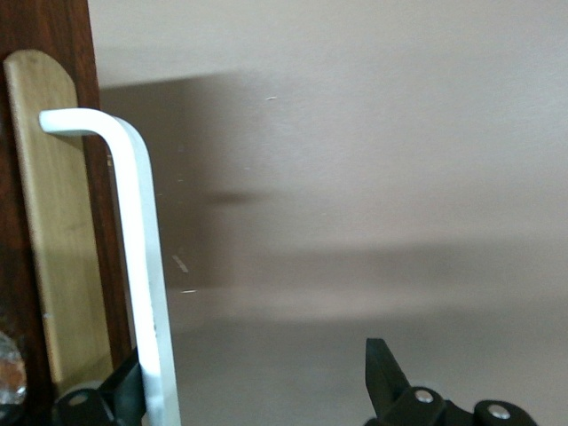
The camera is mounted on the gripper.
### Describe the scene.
A white bent handle stands in front of a light wooden strip with a rounded top, fixed to dark brown wood on the left. Black gripper fingers reach in from the bottom edge, one of them by the handle. The rest of the view is a plain, shiny greyish surface with soft shadows and reflections.

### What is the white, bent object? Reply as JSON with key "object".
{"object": "handle"}

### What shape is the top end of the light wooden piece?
Rounded

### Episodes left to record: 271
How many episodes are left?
271 episodes

### From where this photo was taken, how far away is the surface at [379, 133]? Roughly is fine.
Maybe 26 centimeters.

